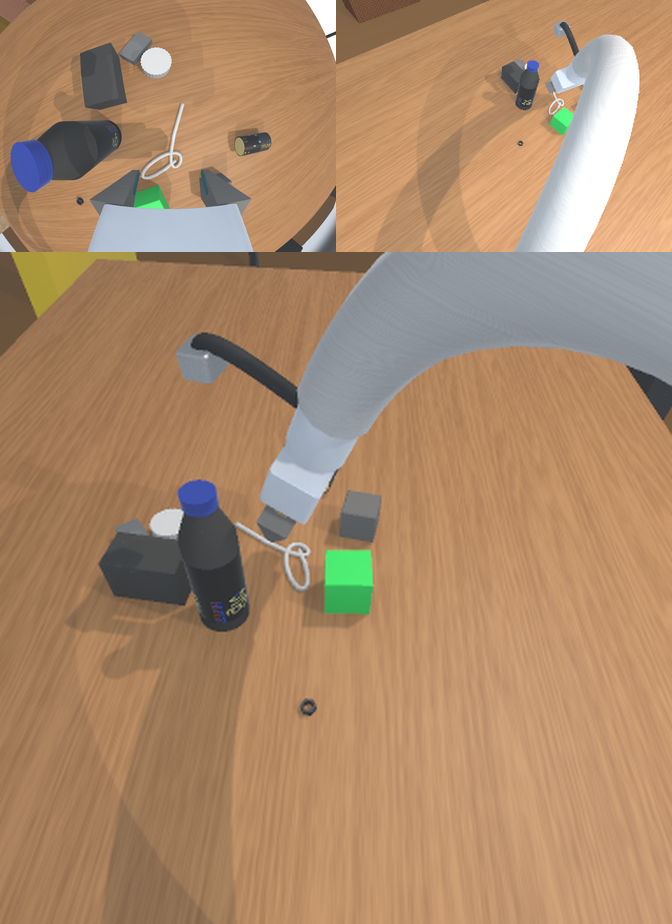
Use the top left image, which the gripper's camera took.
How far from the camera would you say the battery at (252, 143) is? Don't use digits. Nineteen centimetres.
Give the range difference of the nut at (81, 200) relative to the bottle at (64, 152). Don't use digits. Twelve centimetres.
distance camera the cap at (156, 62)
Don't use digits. Nineteen centimetres.
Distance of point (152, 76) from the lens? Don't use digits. Twenty centimetres.
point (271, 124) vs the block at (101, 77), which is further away Point (271, 124).
